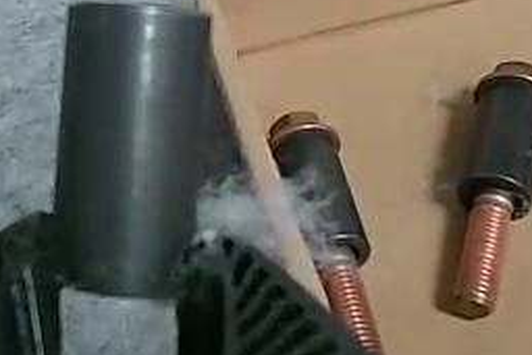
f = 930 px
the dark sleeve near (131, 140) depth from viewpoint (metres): 0.13
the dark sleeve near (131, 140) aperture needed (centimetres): 2
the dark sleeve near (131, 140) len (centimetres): 4
